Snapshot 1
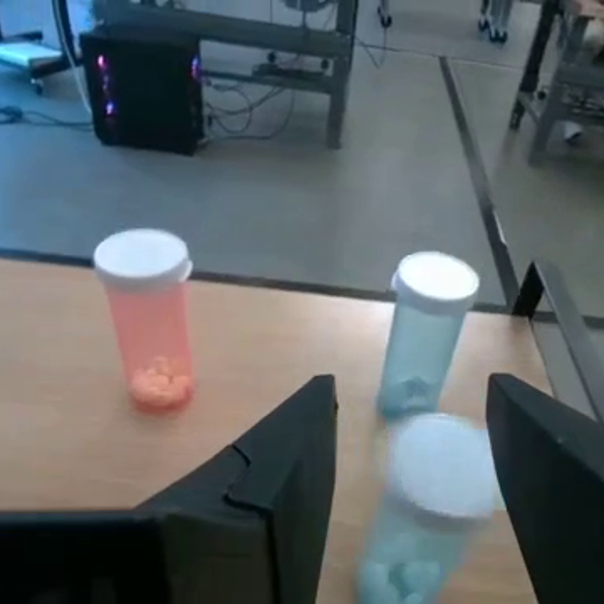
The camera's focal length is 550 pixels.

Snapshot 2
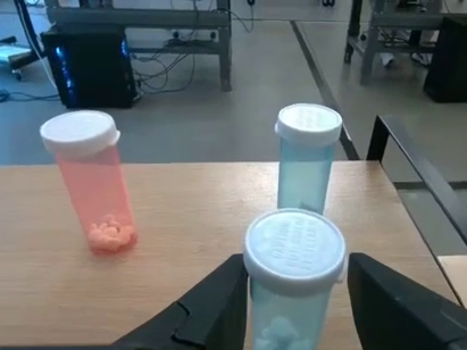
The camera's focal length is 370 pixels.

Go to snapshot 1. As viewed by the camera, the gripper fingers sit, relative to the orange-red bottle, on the right.
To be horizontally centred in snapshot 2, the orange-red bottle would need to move right.
